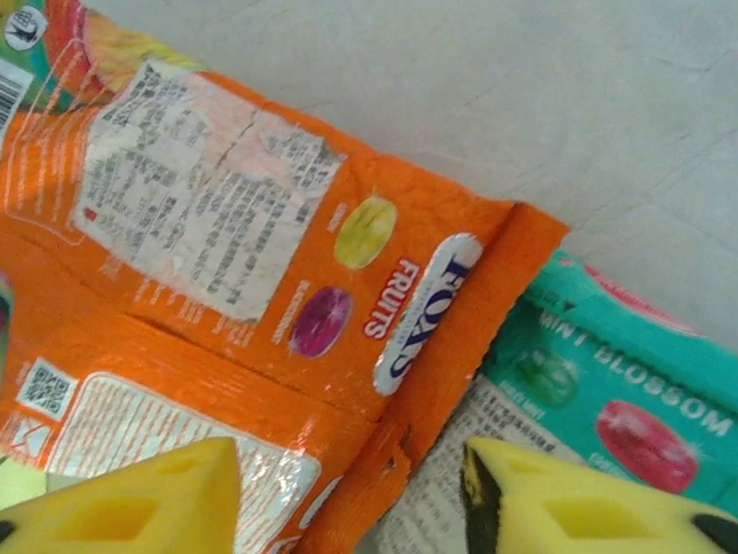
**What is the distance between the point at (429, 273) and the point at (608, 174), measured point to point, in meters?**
0.05 m or so.

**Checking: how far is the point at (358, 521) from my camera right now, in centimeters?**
Approximately 14 cm.

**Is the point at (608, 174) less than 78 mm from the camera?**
no

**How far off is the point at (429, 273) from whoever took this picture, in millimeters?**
Estimated at 127 mm.

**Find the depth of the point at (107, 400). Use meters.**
About 0.12 m from the camera.

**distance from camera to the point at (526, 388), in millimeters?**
It's roughly 117 mm from the lens.

